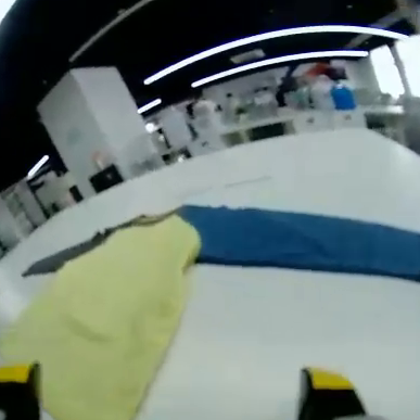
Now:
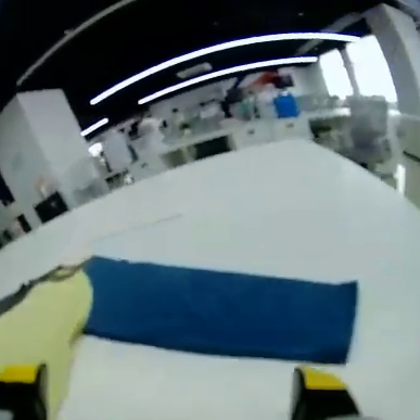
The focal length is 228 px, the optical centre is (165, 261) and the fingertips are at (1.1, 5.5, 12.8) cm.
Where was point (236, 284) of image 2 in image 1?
[340, 225]
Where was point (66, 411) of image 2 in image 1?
[183, 335]
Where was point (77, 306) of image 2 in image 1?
[182, 241]
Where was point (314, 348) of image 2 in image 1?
[412, 270]
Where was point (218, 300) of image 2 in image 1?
[325, 235]
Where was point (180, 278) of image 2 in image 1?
[286, 219]
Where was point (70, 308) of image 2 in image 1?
[171, 244]
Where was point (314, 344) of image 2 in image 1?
[412, 268]
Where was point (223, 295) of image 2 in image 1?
[329, 232]
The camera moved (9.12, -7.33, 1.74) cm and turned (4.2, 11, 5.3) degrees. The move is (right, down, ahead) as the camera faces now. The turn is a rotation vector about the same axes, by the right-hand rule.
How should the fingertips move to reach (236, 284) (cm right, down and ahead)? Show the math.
In image 1: (340, 225)
Lens distortion: too large to triangulate
Estimated depth ≈ 24.9 cm
Right of the camera ≈ 8.0 cm
Down from the camera ≈ 2.6 cm
Offset = (right, down, depth) - fingertips = (8.0, 2.6, 24.9) - (1.1, 5.5, 12.8) = (6.9, -2.9, 12.1) cm
Between the fingers? no
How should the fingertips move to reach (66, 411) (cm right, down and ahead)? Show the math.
In image 1: (183, 335)
Lens distortion: too large to triangulate
Estimated depth ≈ 18.3 cm
Right of the camera ≈ -10.2 cm
Down from the camera ≈ 15.6 cm
Offset = (right, down, depth) - fingertips = (-10.2, 15.6, 18.3) - (1.1, 5.5, 12.8) = (-11.3, 10.1, 5.5) cm
Between the fingers? no
